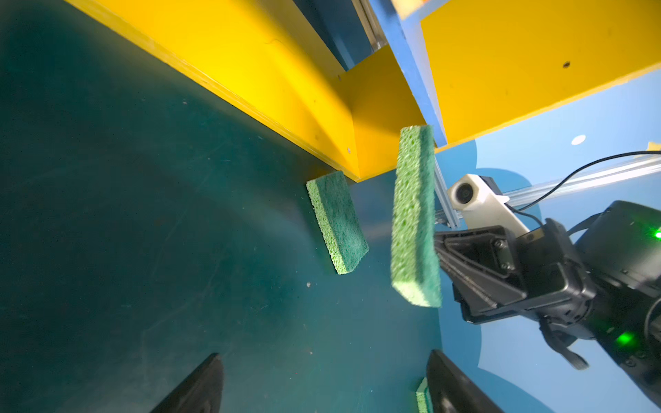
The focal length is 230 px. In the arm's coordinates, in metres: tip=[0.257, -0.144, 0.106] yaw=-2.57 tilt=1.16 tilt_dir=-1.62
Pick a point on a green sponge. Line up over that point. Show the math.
Green sponge: pixel (327, 188)
Spot straight below the gripper: (198, 351)
Offset right in the picture ~ 0.106 m
Offset up in the picture ~ 0.152 m
Picture right, in the arm's axes = (cos(yaw), sin(yaw)) = (cos(-2.57), sin(-2.57)) = (-0.841, -0.541)
Picture up, in the arm's axes = (-sin(yaw), cos(yaw)) = (0.541, -0.841)
Move = offset right * picture right + offset up * picture up = 0.106 * (-0.841, -0.541) + 0.152 * (0.541, -0.841) = (-0.007, -0.185) m
New position = tip + move = (0.257, -0.144) + (-0.007, -0.185) = (0.250, -0.329) m
Length of the move = sqrt((-0.007)**2 + (-0.185)**2) = 0.185 m
Already lined up (within 0.02 m)? 0.185 >= 0.02, so no
